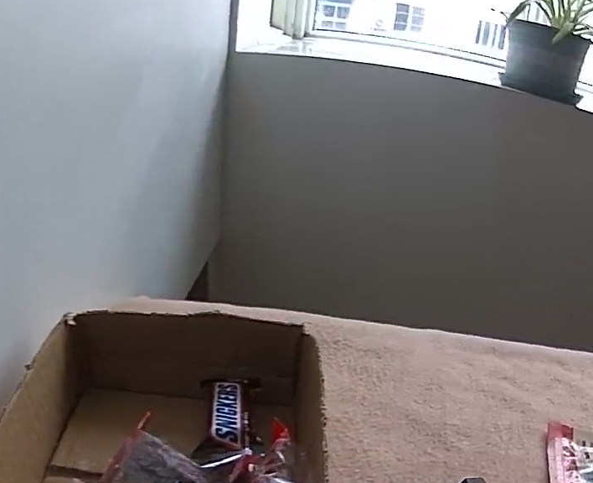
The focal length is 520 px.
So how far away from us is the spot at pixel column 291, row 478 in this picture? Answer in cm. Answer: 22.1 centimeters
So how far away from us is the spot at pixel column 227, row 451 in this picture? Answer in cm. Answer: 26.1 centimeters
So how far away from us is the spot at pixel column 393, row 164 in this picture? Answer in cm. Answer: 79.6 centimeters
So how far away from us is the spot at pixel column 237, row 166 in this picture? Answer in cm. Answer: 82.5 centimeters
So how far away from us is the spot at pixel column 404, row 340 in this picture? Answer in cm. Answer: 41.3 centimeters
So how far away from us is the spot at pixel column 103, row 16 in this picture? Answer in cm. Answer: 35.8 centimeters
